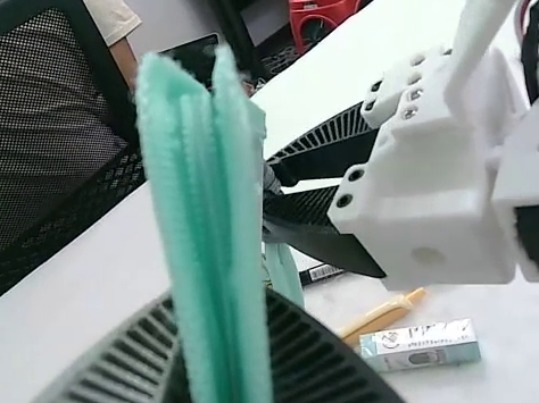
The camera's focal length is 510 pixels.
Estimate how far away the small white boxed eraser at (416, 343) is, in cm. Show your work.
True size ≈ 2.1 cm
Edges: (414, 326), (420, 368)
Size in pixels = √((420 − 414)² + (368 − 326)²) = 42 px
Distance = focal length × true size ÷ size in pixels = 510 × 2.1 ÷ 42 = 25.5 cm
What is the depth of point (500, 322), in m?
0.266
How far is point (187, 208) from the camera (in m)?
0.091
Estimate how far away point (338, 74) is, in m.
0.577
